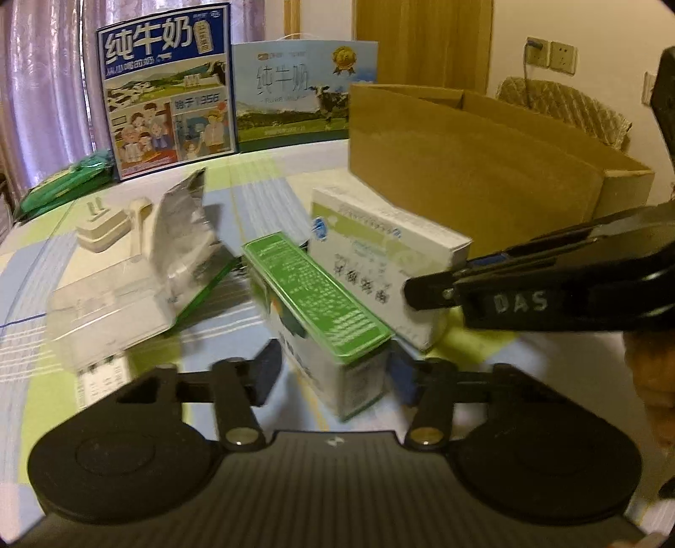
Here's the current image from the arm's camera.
**Question:** Which is the far one, the surface at (293,82) or the green box at (320,304)?
**Answer:** the surface at (293,82)

**Question:** white plug visible? Write 1 for yes and 0 for no.
**Answer:** 1

